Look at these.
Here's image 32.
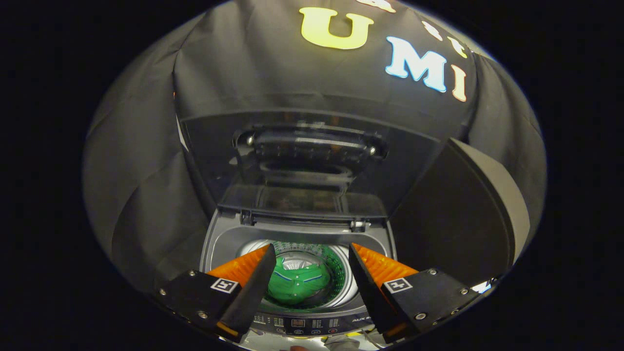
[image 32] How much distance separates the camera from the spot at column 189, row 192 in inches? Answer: 20.9
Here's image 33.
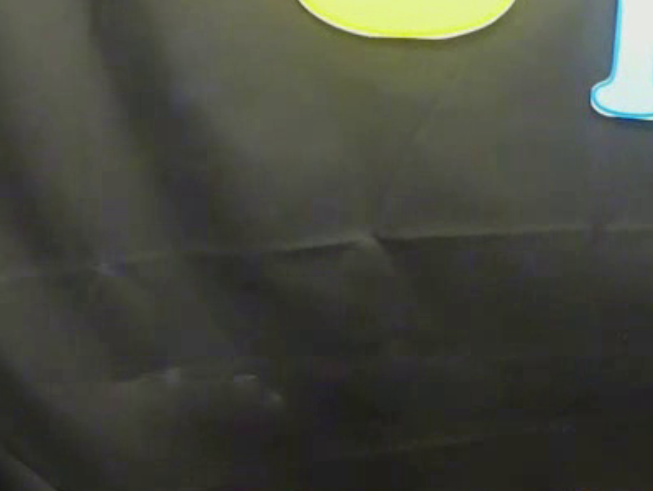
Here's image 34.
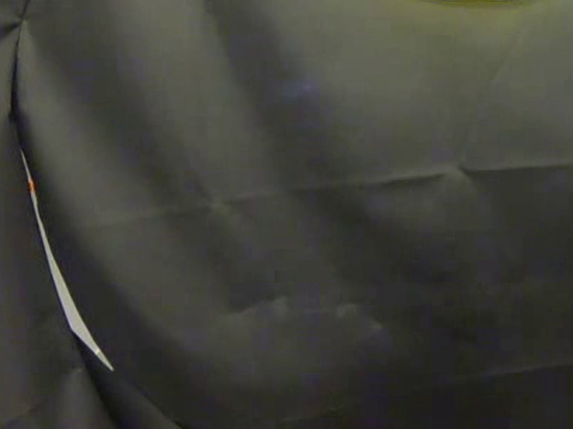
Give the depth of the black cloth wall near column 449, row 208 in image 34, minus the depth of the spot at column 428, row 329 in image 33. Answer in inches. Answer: -4.0
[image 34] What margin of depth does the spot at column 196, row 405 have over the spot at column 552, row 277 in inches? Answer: 4.3
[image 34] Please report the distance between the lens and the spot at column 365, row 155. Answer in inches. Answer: 23.0
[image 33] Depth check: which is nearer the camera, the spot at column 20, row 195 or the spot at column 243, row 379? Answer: spot at column 20, row 195
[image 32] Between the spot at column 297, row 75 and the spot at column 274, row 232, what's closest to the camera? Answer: spot at column 274, row 232
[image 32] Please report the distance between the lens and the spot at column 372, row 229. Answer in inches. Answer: 12.7
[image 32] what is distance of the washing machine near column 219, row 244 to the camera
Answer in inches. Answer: 10.6
